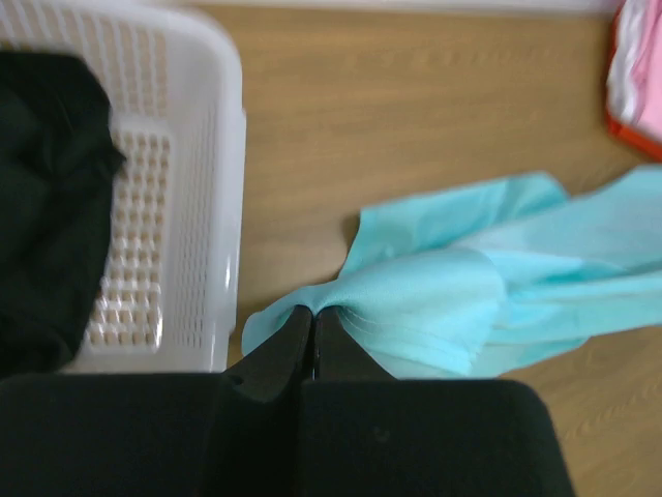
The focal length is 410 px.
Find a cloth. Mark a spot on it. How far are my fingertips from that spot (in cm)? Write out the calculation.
Where the fingertips would meet: pixel (316, 304), depth ≈ 14.9 cm
Cloth: pixel (60, 159), depth ≈ 28.4 cm
Ahead = object depth - fingertip depth = 28.4 - 14.9 = 13.5 cm
Right of the fingertips ≈ -18.7 cm
Down from the fingertips ≈ -8.5 cm
Distance = sqrt(ahead^2 + right^2 + down^2) = sqrt(13.5^2 + (-18.7)^2 + (-8.5)^2) = 24.6 cm
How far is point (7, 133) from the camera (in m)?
0.267
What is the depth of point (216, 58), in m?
0.268
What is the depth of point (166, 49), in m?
0.270
